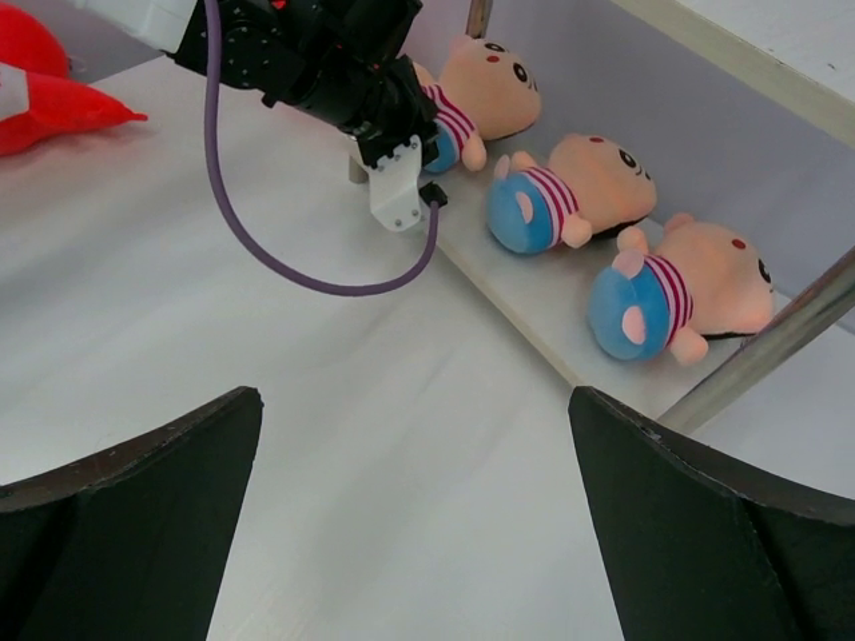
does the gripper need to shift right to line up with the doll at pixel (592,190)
Yes.

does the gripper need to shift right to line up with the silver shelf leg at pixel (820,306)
Yes.

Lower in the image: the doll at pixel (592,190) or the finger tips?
The finger tips.

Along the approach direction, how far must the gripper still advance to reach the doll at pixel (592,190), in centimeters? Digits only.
33.4

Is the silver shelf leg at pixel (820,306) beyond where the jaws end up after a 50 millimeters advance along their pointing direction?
Yes.

